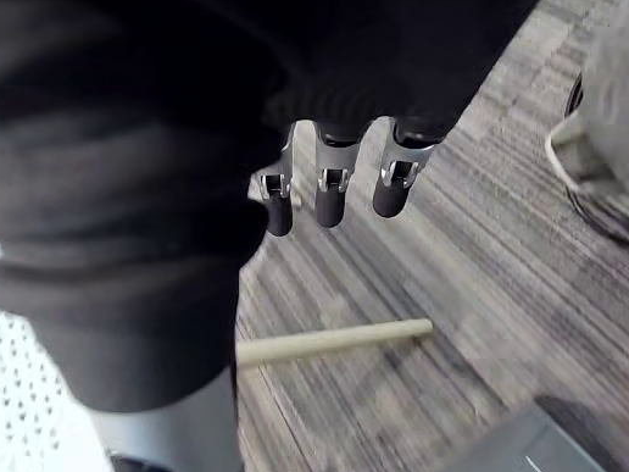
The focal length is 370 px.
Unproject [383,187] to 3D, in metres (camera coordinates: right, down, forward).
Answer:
(0.029, -0.021, 0.159)

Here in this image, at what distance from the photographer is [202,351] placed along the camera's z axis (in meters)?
0.067

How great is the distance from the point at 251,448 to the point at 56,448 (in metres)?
0.635

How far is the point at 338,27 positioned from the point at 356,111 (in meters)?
0.022

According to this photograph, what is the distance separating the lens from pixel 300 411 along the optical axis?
72.6cm

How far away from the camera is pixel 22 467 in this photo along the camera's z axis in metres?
0.255

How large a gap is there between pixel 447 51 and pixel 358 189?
0.586 m

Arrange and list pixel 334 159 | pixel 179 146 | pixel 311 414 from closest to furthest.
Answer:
pixel 179 146 < pixel 334 159 < pixel 311 414

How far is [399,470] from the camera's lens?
0.568 metres

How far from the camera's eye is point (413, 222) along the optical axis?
22.62 inches

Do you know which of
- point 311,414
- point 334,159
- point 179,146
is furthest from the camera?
point 311,414

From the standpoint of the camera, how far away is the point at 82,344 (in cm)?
5.9

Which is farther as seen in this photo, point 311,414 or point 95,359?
point 311,414

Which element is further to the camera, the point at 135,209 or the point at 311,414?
the point at 311,414

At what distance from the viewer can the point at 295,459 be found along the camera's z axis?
730 mm

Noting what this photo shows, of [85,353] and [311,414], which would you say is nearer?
[85,353]

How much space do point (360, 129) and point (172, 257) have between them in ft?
0.307

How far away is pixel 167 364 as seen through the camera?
0.207ft

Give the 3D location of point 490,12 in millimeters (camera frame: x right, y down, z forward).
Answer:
(31, -39, 66)

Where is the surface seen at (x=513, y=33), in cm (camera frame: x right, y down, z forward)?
(3.8, -3.9, 7.2)

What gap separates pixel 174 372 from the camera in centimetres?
6.4

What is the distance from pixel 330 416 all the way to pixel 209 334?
2.243ft
